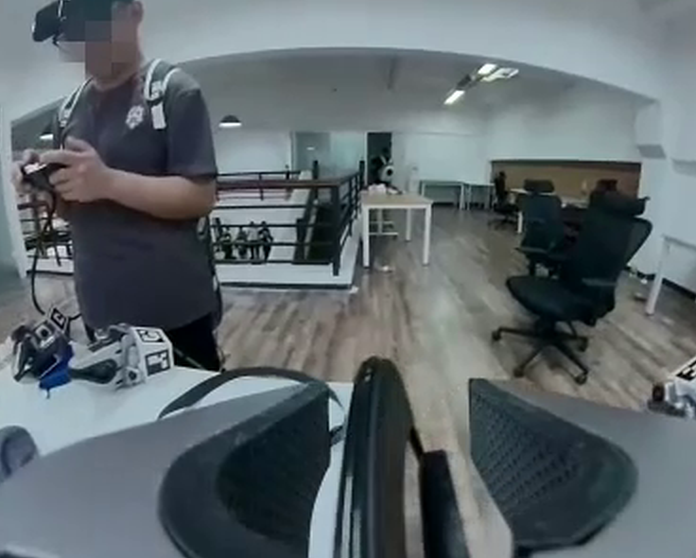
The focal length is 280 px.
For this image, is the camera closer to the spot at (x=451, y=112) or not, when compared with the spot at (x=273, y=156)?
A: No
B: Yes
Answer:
B
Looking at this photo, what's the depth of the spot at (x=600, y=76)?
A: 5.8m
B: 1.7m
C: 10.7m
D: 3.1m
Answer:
B
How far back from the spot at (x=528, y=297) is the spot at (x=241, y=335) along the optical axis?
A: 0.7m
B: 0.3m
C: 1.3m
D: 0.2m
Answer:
A
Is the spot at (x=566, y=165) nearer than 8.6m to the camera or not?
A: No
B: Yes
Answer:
B
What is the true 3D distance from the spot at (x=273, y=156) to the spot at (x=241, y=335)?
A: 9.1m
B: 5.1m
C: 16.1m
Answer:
B
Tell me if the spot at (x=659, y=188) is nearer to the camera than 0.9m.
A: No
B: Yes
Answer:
A
